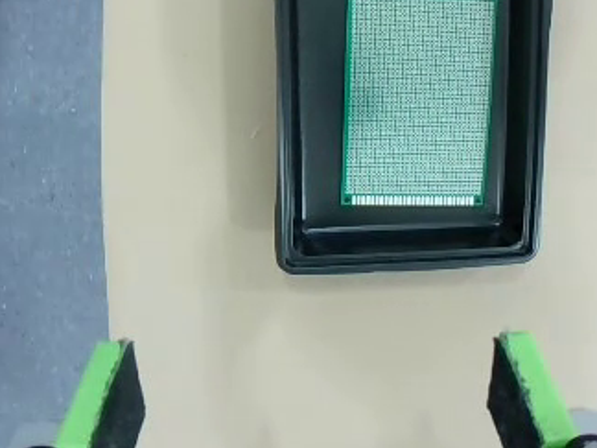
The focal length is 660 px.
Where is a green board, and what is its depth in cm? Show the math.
Position in the image: (419, 65)
Edge pixels: (346, 93), (491, 98)
Size in pixels = √((491 - 346)² + (98 - 93)²) = 145 px
True size ≈ 7.9 cm
Distance = focal length × true size / size in pixels = 660 × 7.9 / 145 = 36.0 cm
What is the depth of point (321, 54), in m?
0.34
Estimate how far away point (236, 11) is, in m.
0.34
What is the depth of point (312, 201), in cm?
35.7
